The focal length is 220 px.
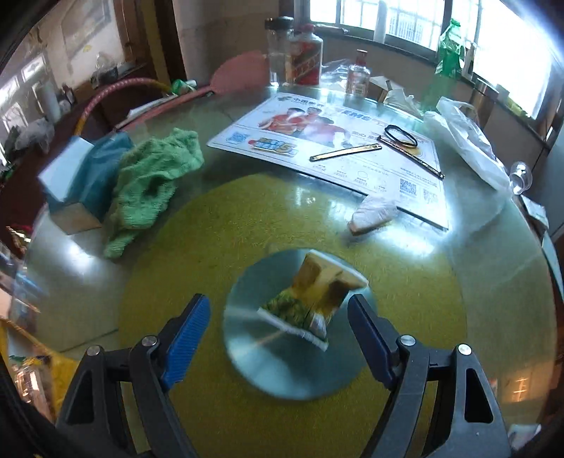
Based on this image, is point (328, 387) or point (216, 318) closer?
point (328, 387)

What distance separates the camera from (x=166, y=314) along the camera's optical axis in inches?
5.97

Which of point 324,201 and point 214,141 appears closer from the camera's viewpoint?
point 324,201

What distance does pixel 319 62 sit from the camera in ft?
1.269

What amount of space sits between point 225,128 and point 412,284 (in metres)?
0.308

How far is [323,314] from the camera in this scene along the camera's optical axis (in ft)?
0.428

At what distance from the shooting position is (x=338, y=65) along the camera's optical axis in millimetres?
439

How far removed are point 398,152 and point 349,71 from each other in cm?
26.8

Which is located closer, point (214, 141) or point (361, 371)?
point (361, 371)

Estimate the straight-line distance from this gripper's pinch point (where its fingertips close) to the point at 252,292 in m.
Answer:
0.035

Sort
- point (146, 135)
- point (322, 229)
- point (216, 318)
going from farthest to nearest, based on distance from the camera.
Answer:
point (146, 135) > point (322, 229) > point (216, 318)

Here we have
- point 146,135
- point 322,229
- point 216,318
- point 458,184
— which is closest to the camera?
point 216,318

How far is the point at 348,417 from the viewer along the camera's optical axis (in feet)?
0.363

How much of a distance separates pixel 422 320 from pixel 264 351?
13.1 cm

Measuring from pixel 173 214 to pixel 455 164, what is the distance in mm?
418

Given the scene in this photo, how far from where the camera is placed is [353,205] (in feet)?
0.667

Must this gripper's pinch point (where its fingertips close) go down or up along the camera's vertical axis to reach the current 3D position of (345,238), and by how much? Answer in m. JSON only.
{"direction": "up", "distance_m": 0.035}

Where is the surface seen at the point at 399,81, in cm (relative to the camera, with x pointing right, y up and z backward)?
(29.7, 38.9, -36.9)

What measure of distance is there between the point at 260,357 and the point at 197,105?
438mm

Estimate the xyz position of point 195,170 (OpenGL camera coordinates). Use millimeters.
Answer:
(-100, 81, -235)

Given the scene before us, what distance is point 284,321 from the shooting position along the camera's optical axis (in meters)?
0.131

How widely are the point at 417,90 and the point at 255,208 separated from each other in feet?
1.769

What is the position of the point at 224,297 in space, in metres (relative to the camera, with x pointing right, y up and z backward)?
(-0.042, -0.045, -0.160)

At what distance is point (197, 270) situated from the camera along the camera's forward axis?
6.74 inches

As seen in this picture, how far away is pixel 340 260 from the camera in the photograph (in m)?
0.173

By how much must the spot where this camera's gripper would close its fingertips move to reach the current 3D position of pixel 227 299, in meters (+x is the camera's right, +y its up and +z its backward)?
(-0.039, -0.012, -0.027)

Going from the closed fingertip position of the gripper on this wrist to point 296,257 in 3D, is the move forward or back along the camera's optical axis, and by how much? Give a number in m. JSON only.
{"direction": "forward", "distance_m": 0.043}
